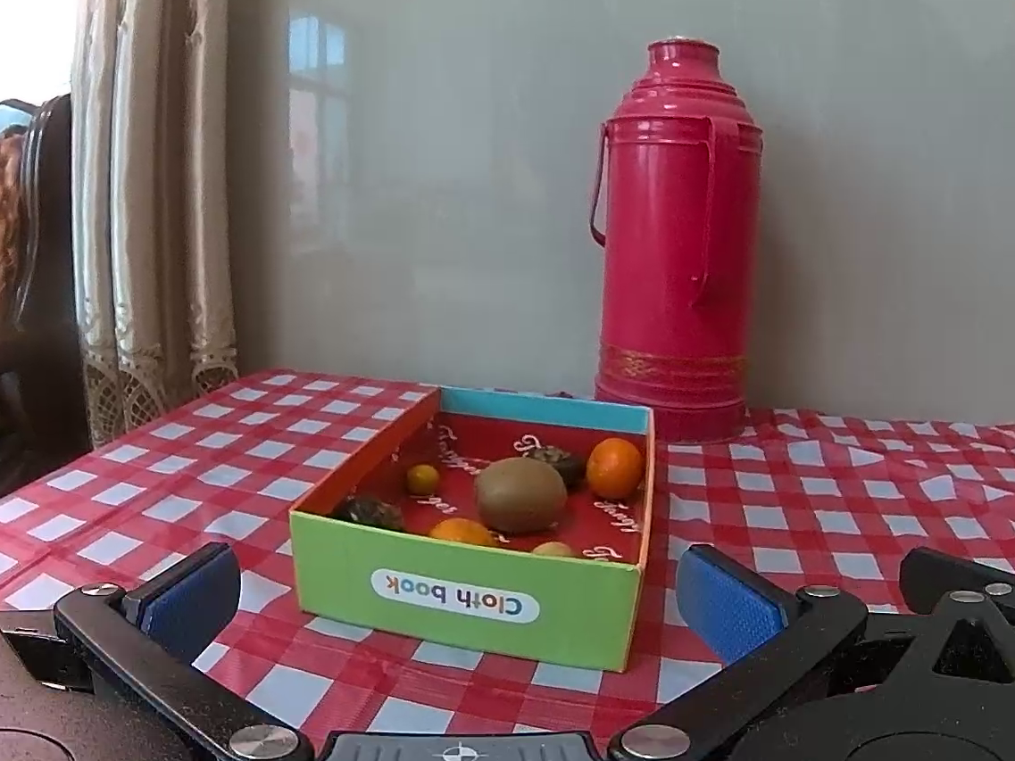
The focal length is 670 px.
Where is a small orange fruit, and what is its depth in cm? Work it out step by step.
Location: (617, 467)
Edge pixels: (605, 499), (624, 440)
Size in the image = √((624 - 605)² + (499 - 440)²) = 62 px
True size ≈ 4.2 cm
Distance from the camera = focal length × true size / size in the image = 670 × 4.2 / 62 = 45.4 cm
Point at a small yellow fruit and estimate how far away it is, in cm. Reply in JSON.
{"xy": [423, 479], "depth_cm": 45.2}
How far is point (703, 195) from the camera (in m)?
0.506
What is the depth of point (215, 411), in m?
0.630
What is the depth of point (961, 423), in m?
0.609
